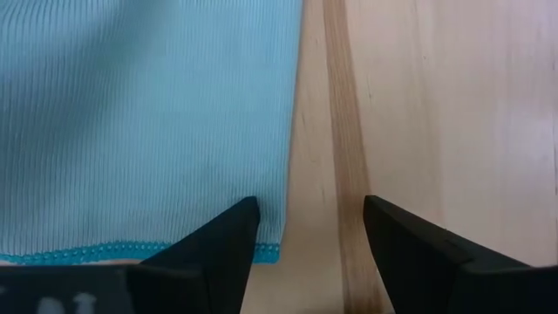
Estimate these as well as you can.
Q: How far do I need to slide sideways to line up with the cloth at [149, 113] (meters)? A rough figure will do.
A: It comes to 0.06 meters to the left.
